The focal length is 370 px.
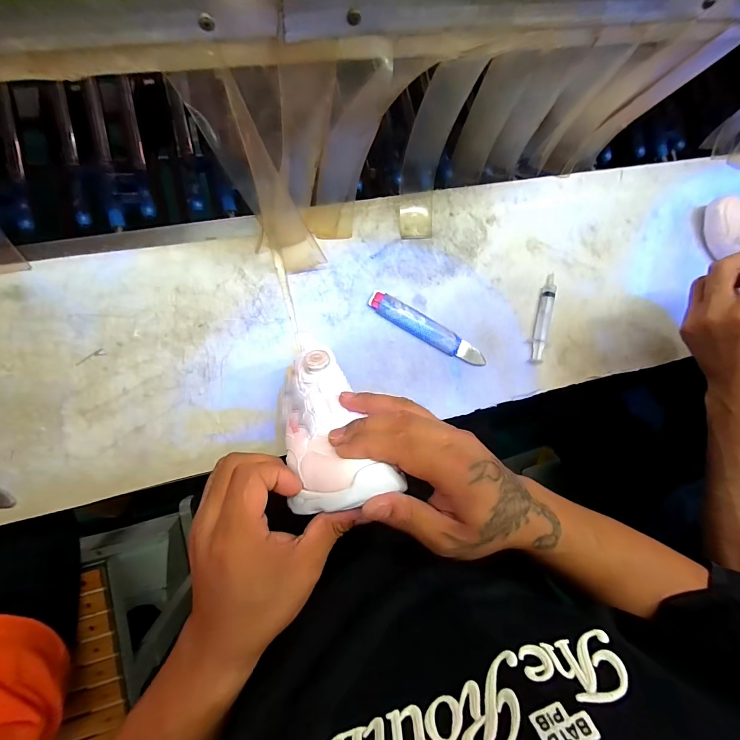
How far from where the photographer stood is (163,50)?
0.25 m

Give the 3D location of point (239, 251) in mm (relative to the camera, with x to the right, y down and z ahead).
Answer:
(-159, -144, 449)

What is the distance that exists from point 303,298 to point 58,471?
0.33 m

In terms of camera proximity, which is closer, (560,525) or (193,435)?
(560,525)

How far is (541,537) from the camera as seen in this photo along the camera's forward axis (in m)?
0.27

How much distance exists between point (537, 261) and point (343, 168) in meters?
0.29

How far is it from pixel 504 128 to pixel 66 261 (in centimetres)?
52.0

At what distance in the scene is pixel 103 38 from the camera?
239 mm

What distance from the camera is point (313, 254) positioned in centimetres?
46.1

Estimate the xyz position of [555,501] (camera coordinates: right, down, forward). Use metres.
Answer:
(0.149, 0.106, 0.297)

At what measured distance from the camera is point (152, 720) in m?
0.24

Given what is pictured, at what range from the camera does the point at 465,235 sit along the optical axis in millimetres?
497

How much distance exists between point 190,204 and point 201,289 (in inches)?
5.77

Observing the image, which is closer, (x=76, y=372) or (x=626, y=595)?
(x=626, y=595)

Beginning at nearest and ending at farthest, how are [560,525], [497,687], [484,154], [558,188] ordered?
1. [497,687]
2. [560,525]
3. [484,154]
4. [558,188]

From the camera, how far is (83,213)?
18.25 inches

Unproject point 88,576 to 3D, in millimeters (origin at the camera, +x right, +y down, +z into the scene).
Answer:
(-461, 339, 607)

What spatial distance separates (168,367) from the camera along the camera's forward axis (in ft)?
1.40

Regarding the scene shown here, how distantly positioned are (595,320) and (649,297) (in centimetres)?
9.4

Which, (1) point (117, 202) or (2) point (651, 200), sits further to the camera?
(2) point (651, 200)

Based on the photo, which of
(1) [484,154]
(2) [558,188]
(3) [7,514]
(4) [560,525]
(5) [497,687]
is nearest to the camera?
(5) [497,687]

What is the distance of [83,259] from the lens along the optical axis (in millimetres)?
418

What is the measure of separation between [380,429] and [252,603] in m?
0.13
